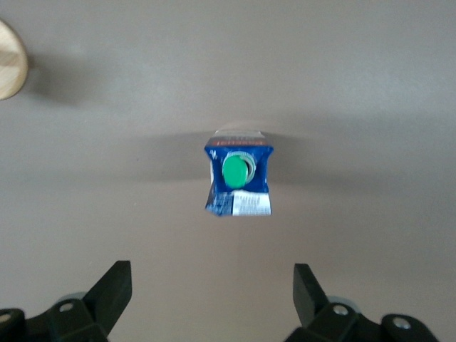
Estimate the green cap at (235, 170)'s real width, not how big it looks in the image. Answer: That'd be about 2.5 cm.
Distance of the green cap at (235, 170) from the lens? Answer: 26.9 cm, roughly.
